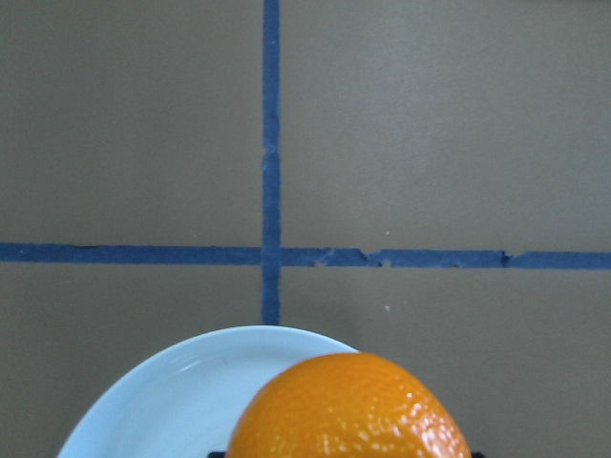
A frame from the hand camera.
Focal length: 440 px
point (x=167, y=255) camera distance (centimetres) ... 24.6
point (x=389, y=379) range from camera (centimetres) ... 15.5
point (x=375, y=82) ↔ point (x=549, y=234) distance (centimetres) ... 13.6
